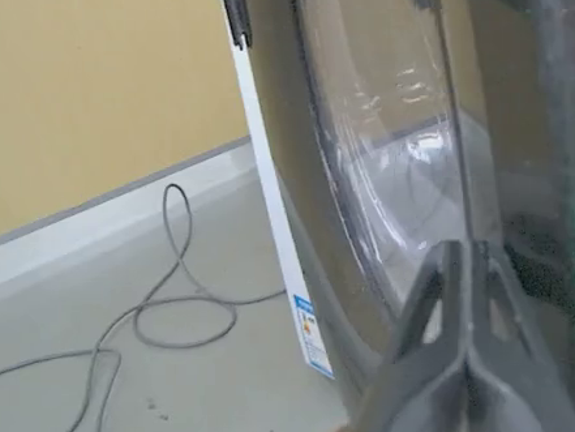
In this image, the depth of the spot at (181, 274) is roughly 1.10 m.
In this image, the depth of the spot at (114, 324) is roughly 1.02 m.
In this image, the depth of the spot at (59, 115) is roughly 1.13 m.
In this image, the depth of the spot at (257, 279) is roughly 1.05 m.
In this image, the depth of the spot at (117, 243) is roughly 1.23 m.
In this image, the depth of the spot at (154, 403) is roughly 0.85 m.
